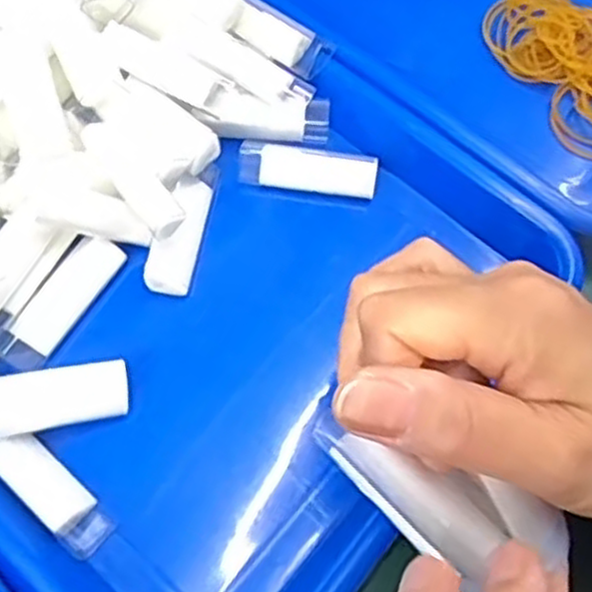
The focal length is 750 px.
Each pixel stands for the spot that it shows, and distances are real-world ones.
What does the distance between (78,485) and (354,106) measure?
0.208 meters

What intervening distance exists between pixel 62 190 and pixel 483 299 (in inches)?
8.17

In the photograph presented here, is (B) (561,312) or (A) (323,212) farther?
(A) (323,212)

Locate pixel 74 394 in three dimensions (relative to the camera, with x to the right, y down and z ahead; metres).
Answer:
(-0.087, 0.038, 0.307)

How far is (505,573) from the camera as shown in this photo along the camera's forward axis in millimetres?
179

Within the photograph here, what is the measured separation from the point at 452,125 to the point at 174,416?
18.0 centimetres

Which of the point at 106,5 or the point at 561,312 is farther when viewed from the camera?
the point at 106,5

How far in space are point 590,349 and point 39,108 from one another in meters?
0.255

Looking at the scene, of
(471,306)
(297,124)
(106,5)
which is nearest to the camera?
(471,306)

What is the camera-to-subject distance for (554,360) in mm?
197

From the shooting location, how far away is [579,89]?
375 millimetres

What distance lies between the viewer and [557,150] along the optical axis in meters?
0.370

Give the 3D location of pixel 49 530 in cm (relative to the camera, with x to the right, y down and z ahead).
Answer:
(-9.0, 8.5, 29.1)

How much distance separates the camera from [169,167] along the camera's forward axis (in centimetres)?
32.7

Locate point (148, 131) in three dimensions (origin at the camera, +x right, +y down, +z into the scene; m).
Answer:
(-0.065, -0.074, 0.332)

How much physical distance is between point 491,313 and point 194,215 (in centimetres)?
18.0

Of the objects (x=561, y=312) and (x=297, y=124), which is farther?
(x=297, y=124)

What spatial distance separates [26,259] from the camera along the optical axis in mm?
313

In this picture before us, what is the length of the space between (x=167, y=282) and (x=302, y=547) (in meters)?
0.123

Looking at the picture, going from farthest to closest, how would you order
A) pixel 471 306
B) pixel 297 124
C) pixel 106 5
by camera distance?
pixel 297 124
pixel 106 5
pixel 471 306

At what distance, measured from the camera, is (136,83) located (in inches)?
13.37

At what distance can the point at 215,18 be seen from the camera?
1.141ft

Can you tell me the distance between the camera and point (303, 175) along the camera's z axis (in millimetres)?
360
